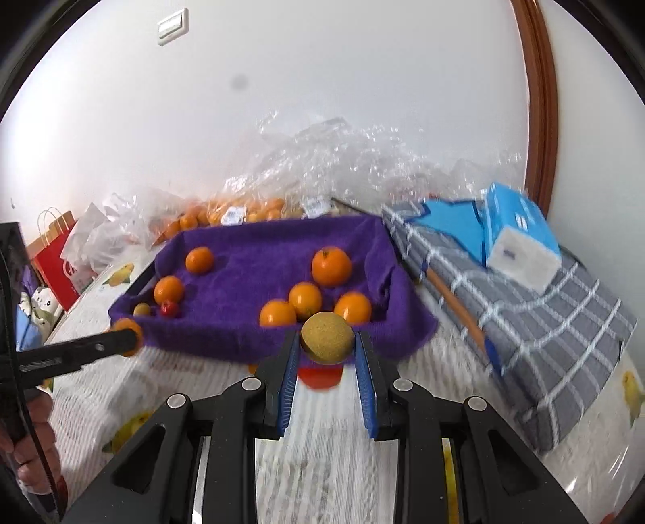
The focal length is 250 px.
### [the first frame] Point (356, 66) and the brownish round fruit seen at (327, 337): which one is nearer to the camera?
The brownish round fruit seen at (327, 337).

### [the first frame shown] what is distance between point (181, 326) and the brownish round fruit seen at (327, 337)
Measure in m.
Roughly 0.157 m.

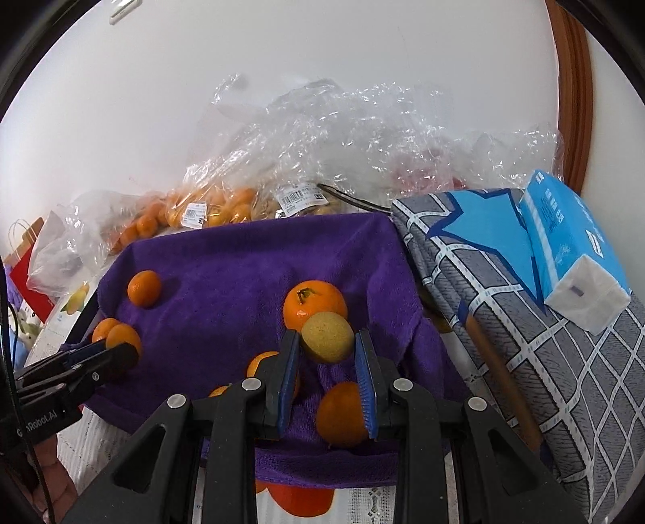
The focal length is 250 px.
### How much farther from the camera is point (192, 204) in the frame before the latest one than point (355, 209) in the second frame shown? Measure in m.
0.211 m.

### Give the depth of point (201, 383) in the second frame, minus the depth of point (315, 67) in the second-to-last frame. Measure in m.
-0.202 m.

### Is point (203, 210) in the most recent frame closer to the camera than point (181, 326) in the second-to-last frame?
No.

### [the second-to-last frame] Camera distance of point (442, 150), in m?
Roughly 0.414 m.

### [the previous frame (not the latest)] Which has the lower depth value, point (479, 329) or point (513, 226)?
Point (479, 329).

